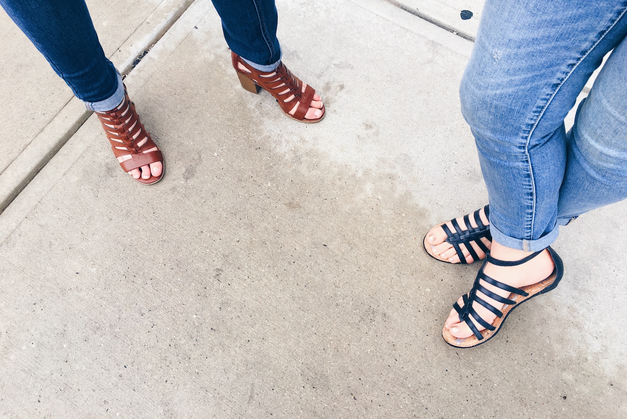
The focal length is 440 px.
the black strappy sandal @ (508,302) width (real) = 3.5 inches.
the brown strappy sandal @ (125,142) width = 3.2 inches.
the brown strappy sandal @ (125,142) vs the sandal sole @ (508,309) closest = The sandal sole.
